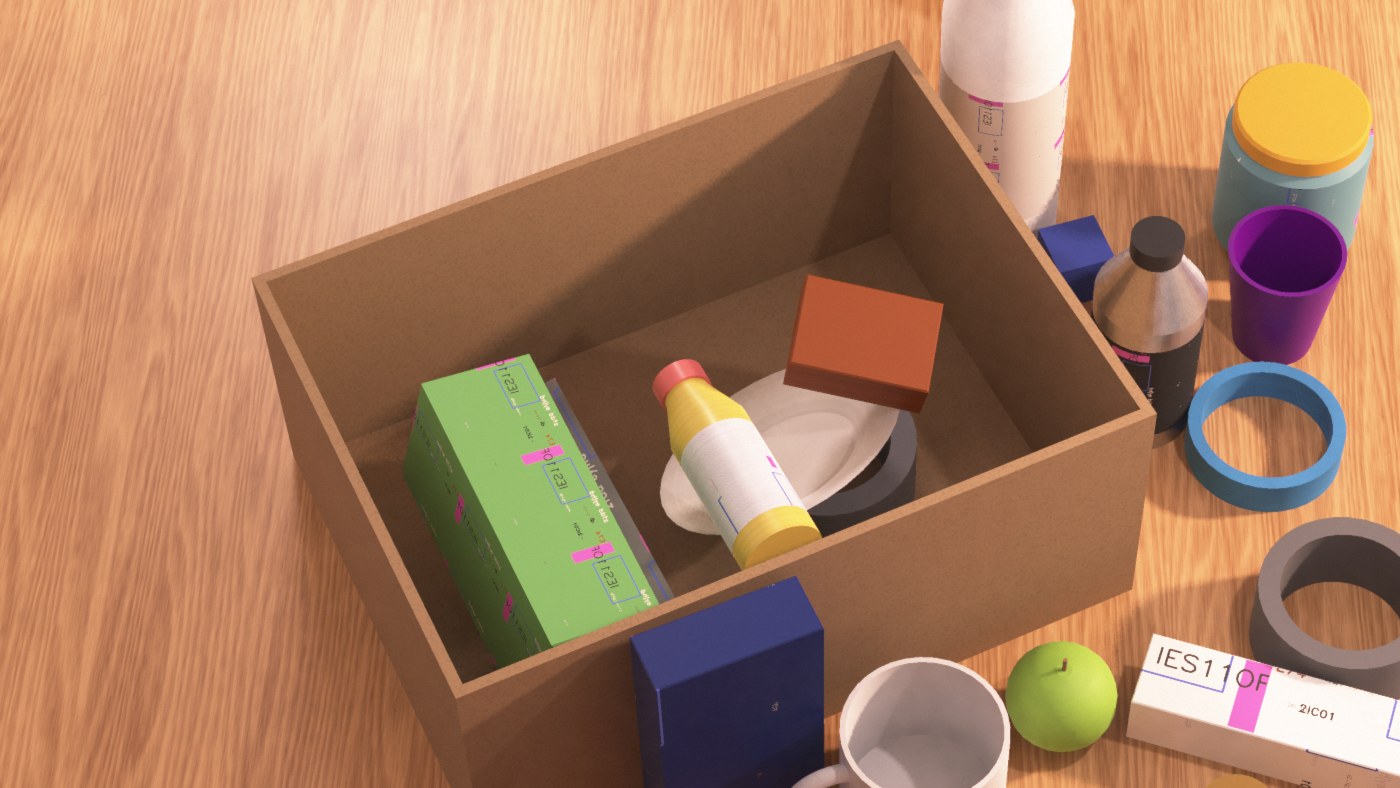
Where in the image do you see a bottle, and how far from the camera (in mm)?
(1155, 319), 1765 mm

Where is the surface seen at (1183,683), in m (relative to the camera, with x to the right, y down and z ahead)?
(0.263, 0.158, 1.717)

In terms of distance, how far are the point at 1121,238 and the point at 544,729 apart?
0.541 meters

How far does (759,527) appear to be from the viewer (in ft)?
5.407

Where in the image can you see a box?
(518, 512)

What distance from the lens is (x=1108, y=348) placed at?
1.690m

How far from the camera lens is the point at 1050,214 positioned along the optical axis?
76.04 inches

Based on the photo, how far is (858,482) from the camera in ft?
6.059

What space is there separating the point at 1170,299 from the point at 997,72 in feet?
0.546

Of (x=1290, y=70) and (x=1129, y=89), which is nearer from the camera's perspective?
(x=1290, y=70)

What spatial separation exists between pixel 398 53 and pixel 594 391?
312mm

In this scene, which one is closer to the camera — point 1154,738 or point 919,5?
point 1154,738

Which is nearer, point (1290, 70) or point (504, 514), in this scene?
point (504, 514)

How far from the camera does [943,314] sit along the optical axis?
191.8 centimetres

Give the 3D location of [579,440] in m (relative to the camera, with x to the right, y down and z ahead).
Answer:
(-0.068, 0.026, 1.780)

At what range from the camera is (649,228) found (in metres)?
1.850

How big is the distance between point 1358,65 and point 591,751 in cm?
72.4

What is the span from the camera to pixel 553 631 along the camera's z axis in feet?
5.280

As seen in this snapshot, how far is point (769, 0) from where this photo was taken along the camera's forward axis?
2.084m
